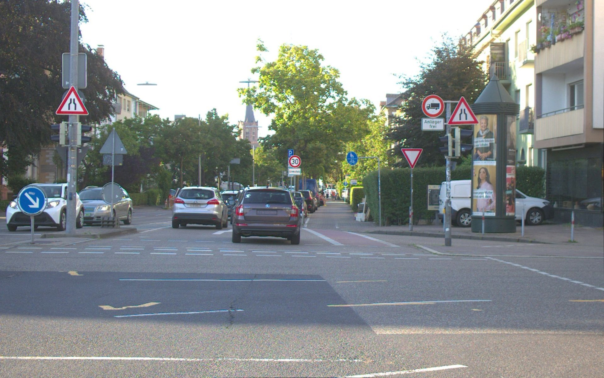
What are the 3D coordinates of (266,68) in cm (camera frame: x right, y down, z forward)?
(-201, -697, 6508)

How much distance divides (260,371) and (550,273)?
11.1 meters

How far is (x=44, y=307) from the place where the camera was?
11.8 m

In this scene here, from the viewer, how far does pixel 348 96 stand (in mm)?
66537

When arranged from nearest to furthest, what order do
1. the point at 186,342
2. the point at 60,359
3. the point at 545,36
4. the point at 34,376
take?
the point at 34,376, the point at 60,359, the point at 186,342, the point at 545,36

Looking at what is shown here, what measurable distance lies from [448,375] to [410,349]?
3.88 ft

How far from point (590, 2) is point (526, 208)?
322 inches

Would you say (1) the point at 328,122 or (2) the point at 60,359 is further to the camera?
(1) the point at 328,122

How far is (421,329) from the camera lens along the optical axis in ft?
33.9

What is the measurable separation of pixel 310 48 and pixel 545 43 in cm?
2494

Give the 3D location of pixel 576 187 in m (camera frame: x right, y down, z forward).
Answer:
(11.60, 0.11, 45.23)

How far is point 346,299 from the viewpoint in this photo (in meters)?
13.0

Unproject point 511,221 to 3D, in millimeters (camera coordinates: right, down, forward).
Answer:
(7156, 1223, 36564)

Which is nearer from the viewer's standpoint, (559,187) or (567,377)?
(567,377)

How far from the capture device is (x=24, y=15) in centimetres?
5904

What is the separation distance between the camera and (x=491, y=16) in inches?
2728

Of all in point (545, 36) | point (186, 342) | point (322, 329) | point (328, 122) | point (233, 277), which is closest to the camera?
point (186, 342)

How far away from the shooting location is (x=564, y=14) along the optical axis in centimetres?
4321

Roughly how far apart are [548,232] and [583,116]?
571 cm

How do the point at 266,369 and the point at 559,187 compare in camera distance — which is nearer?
the point at 266,369

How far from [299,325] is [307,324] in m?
0.12

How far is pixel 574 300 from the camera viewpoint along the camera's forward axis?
43.5 feet

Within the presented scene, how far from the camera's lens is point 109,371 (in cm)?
791
